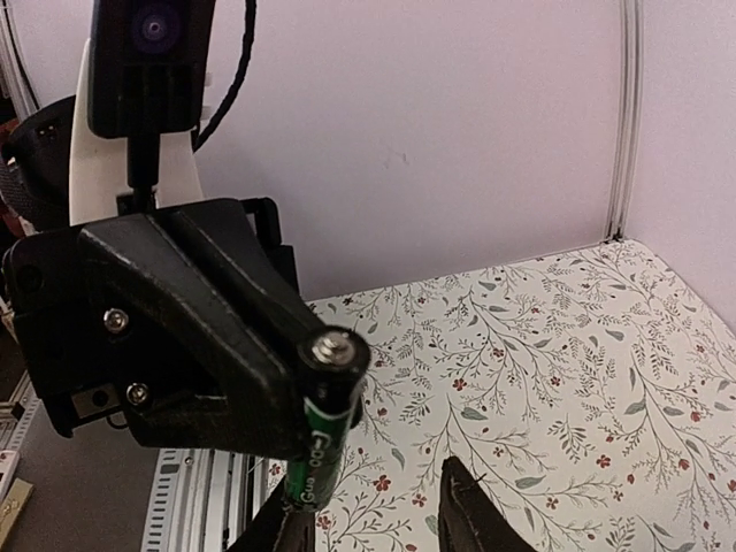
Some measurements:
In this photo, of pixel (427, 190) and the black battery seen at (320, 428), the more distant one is pixel (427, 190).
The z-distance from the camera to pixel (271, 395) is 51 mm.
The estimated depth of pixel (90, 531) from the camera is 337 mm.
